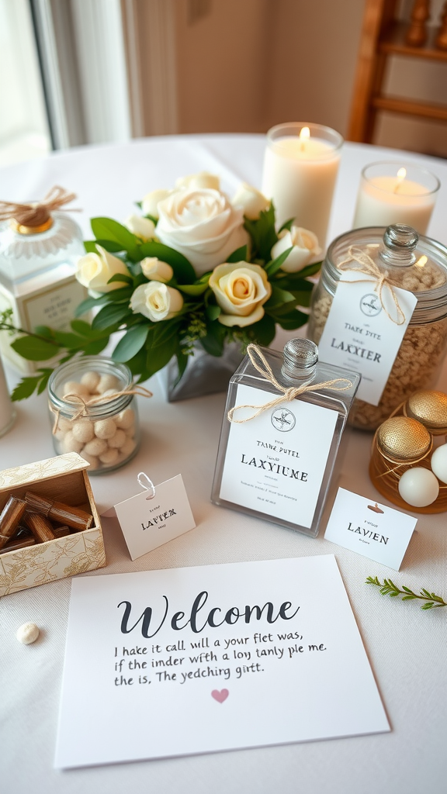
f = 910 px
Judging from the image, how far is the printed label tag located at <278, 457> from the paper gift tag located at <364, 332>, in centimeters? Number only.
11.7
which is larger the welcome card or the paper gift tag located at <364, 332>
welcome card
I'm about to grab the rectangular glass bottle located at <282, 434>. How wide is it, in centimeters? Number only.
8.0
